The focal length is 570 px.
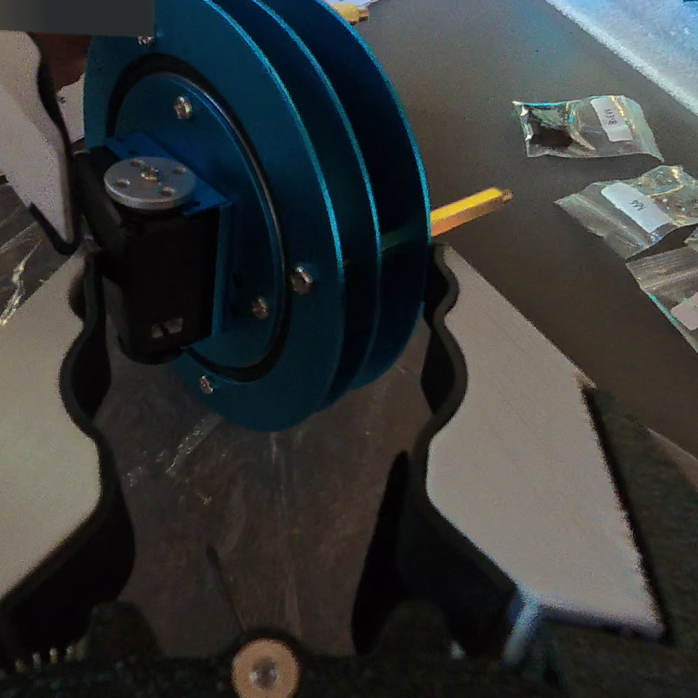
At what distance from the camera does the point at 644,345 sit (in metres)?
0.226

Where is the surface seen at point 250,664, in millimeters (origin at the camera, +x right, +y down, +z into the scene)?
(-10, 29, 55)

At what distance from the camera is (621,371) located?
22.0 cm

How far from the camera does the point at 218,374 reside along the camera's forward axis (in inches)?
6.27

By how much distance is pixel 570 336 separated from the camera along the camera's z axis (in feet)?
0.738

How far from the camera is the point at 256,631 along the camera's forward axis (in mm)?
166

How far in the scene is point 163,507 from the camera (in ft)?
0.591

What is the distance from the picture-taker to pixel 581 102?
11.31 inches

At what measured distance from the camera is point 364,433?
0.199 metres

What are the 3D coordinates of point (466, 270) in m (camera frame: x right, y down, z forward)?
(0.023, -0.017, 0.122)

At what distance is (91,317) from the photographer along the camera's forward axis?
0.101m
